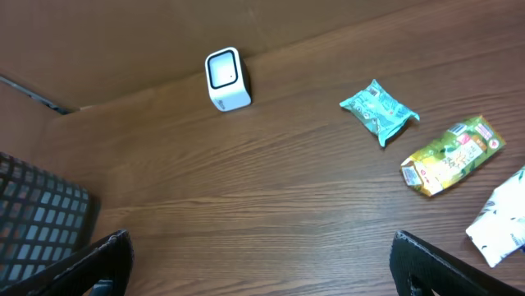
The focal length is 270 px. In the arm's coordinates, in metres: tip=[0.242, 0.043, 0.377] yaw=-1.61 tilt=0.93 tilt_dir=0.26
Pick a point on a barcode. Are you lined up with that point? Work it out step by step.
Barcode: pixel (413, 179)
Spot straight below the gripper: (349, 267)
Gap right in the image ≈ 0.114 m
Gap up in the image ≈ 0.126 m
Image right, in the arm's axes = (cos(yaw), sin(yaw)) = (cos(-1.61), sin(-1.61)) = (-0.039, -0.999)
Image up, in the arm's axes = (-sin(yaw), cos(yaw)) = (0.999, -0.039)
Move = gap right · image right + gap up · image up = 0.114 · (-0.039, -0.999) + 0.126 · (0.999, -0.039) = (0.121, -0.119) m
Target = tip + move = (0.242, 0.043) + (0.121, -0.119) = (0.363, -0.076) m
Length of the move = √(0.121² + (-0.119)²) = 0.170 m
Lined up (within 0.02 m)? 0.170 ≥ 0.02, so no
